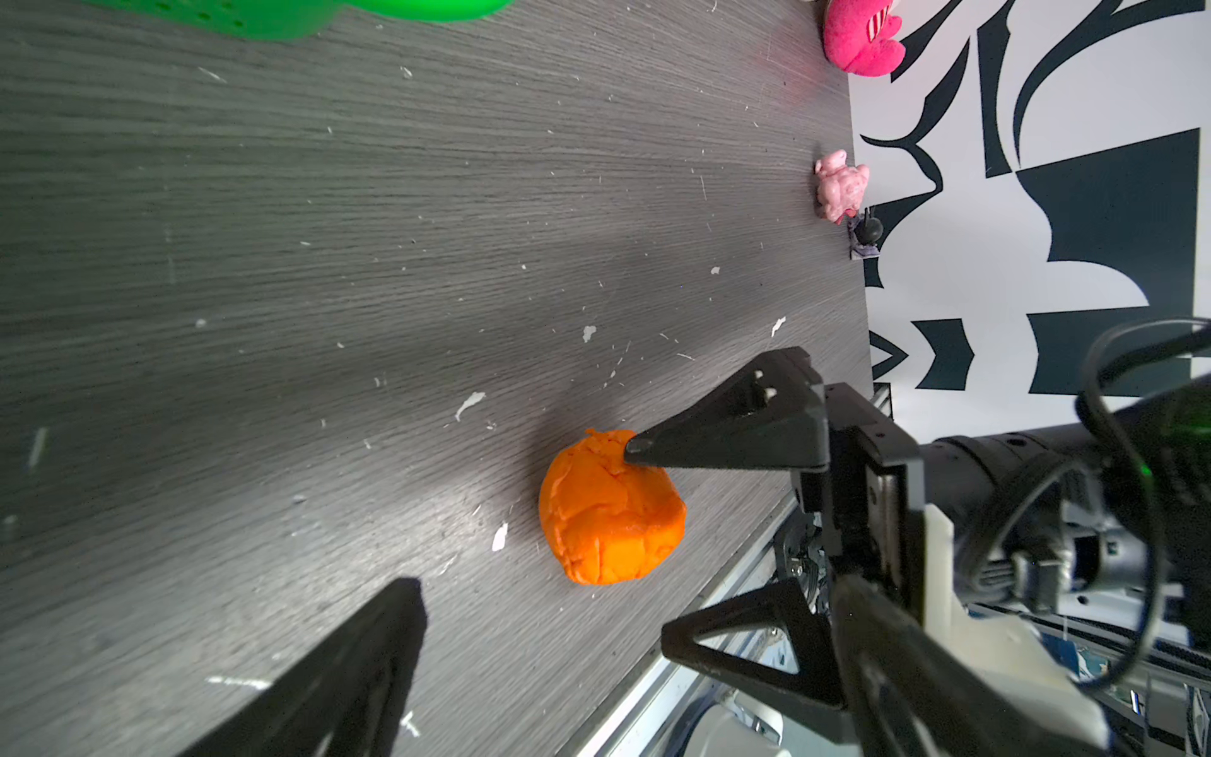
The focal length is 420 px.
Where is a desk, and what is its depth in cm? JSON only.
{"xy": [327, 263], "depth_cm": 14.7}
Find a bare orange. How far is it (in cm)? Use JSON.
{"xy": [610, 511], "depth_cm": 17.0}
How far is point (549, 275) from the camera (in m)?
0.215
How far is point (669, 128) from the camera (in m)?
0.286
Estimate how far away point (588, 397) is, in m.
0.232
